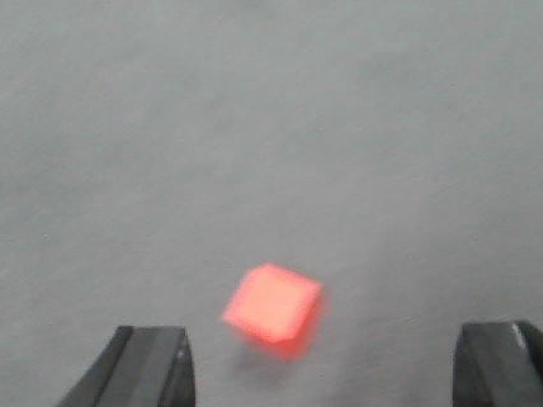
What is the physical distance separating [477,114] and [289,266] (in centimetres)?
17.4

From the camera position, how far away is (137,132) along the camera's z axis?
471 millimetres

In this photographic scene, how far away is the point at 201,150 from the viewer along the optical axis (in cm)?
45.4

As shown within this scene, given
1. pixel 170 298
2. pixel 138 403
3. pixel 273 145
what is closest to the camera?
pixel 138 403

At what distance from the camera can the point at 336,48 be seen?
0.490 m

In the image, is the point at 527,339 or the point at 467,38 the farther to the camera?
the point at 467,38

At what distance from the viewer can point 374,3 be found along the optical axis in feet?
1.678

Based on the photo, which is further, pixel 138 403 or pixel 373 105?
pixel 373 105

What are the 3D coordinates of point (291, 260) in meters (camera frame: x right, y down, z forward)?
(0.013, 0.036, 0.395)

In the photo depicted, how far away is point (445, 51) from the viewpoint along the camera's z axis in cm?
47.1

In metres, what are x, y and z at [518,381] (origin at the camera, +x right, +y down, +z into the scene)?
(0.039, 0.028, 0.099)

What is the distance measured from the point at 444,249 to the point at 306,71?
0.599ft

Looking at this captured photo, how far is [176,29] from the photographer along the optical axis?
52.6 cm

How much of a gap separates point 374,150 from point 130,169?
173 millimetres

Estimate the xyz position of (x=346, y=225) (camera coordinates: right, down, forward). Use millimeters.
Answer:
(49, 14, 403)

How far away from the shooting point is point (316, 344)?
14.29 inches

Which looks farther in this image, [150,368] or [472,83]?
[472,83]

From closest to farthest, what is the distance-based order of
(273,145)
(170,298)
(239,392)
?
(239,392)
(170,298)
(273,145)

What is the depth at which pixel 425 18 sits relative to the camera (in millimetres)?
493

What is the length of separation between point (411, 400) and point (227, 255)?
0.143 m

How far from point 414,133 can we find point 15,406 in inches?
11.85

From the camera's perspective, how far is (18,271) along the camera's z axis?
41.9cm

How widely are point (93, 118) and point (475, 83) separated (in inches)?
11.25
